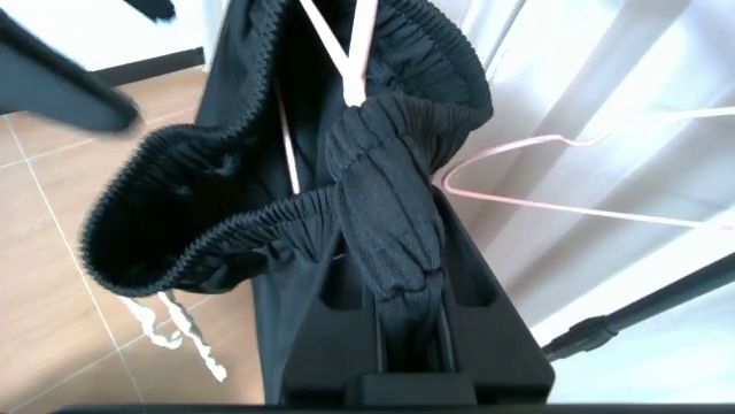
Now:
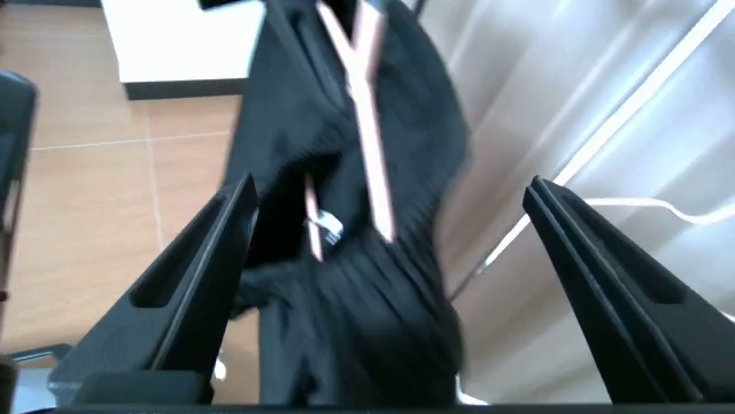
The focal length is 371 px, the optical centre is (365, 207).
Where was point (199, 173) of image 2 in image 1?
[101, 183]
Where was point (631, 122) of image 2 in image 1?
[521, 42]
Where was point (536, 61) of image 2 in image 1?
out of view
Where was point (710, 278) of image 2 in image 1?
[610, 176]
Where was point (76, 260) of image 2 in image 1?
out of view
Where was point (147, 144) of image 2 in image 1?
[27, 165]
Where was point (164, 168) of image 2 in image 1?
[58, 187]
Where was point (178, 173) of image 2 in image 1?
[76, 189]
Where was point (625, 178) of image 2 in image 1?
[526, 99]
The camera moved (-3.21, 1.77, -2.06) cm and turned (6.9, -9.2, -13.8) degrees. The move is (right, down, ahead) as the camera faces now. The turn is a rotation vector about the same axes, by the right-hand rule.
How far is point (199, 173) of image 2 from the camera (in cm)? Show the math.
In image 1: (101, 183)
Lens distortion: small
With the camera's turn undone = (101, 183) rotated by (-6.9, 9.2, 13.8) degrees = (190, 178)
Parallax in x = 190 - 199 = -9 px, too small to triangulate
Depth by eye ≈ 143.3 cm
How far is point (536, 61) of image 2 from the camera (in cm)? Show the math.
In image 1: out of view, so can't triangulate
Depth by eye ≈ 67.7 cm
